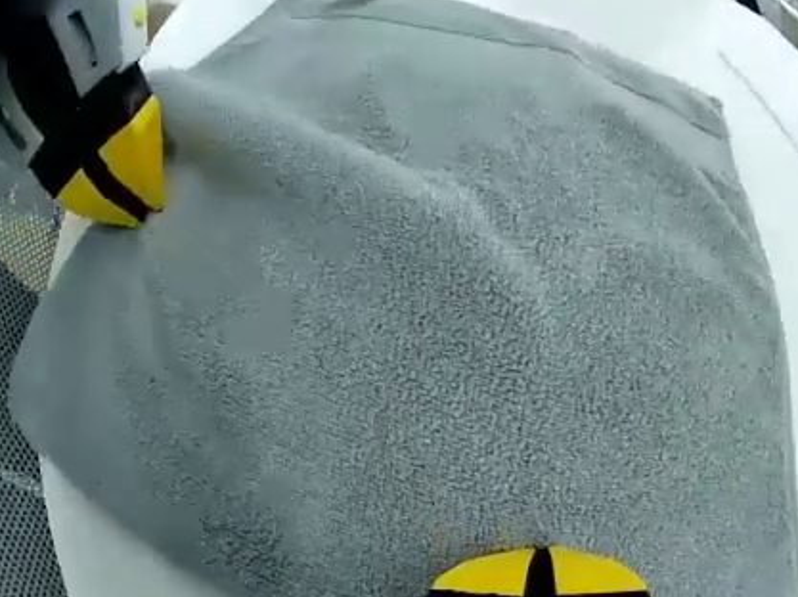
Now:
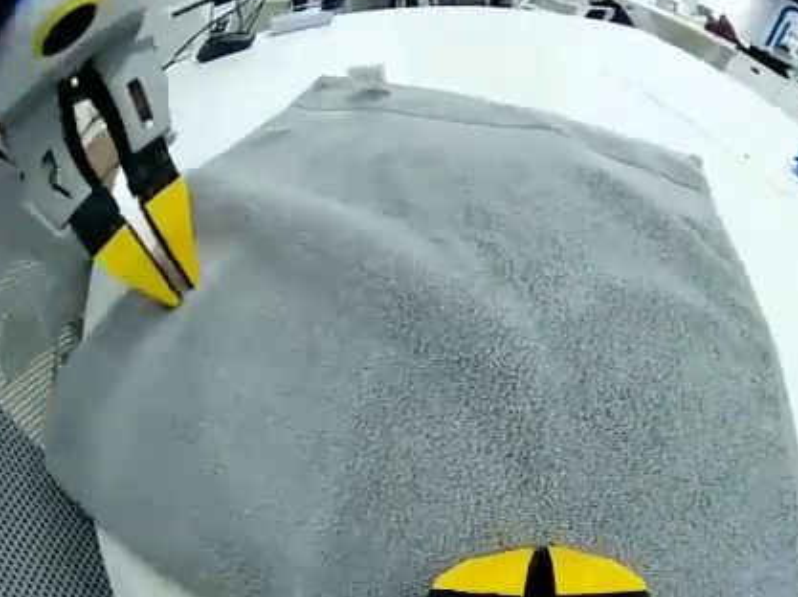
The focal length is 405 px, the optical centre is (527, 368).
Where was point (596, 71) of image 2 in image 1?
[707, 47]
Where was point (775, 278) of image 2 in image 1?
out of view
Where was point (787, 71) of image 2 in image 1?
out of view
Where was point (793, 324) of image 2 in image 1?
out of view
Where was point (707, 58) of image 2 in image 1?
out of view
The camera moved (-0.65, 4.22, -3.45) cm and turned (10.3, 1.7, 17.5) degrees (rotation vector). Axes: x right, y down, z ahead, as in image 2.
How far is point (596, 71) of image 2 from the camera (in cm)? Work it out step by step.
Match in image 1: (707, 47)
Lens distortion: too large to triangulate
Estimated depth ≈ 40.8 cm
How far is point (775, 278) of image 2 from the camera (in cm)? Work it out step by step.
Match in image 1: out of view, so can't triangulate
Estimated depth ≈ 23.8 cm
